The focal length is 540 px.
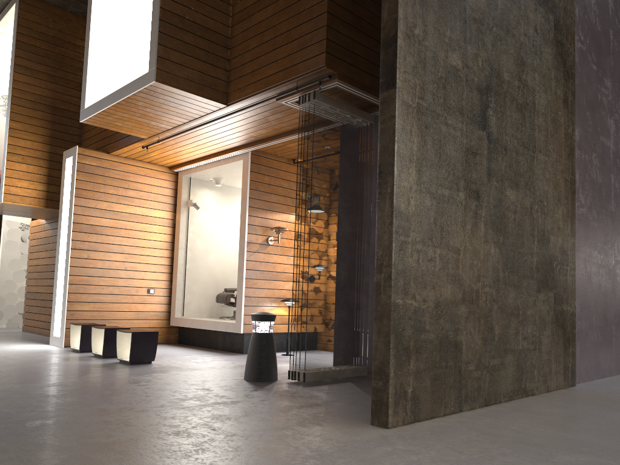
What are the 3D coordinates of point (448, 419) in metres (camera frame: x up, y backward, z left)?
(-1.17, -3.93, -1.02)

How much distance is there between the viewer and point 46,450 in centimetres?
281

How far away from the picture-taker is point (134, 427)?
11.0 feet

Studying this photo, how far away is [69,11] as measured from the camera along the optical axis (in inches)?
370

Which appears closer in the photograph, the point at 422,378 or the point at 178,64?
the point at 422,378

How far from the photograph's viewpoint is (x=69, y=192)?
833 cm

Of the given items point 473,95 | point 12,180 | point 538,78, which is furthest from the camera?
point 12,180

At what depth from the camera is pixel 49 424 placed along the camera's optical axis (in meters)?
3.37

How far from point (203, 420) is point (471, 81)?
3399 millimetres

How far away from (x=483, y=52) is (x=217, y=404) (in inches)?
145

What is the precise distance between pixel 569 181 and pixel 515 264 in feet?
5.42

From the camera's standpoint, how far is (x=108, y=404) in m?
4.02

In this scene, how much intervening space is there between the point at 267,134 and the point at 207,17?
1698mm

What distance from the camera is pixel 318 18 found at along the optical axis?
17.2 feet

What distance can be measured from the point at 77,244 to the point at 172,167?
210 cm

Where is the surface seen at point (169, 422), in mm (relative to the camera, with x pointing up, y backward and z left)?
(-1071, -3510, 918)

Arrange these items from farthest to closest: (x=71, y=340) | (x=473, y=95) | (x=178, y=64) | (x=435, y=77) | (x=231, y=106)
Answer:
(x=71, y=340) → (x=231, y=106) → (x=178, y=64) → (x=473, y=95) → (x=435, y=77)

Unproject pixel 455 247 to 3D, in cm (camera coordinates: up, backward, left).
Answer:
(9, -420, -114)

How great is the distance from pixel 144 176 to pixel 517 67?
6183 mm

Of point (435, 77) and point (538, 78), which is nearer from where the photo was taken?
point (435, 77)

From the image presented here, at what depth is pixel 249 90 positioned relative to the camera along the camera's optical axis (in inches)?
235

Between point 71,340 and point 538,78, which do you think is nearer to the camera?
point 538,78

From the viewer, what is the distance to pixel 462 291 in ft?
14.0
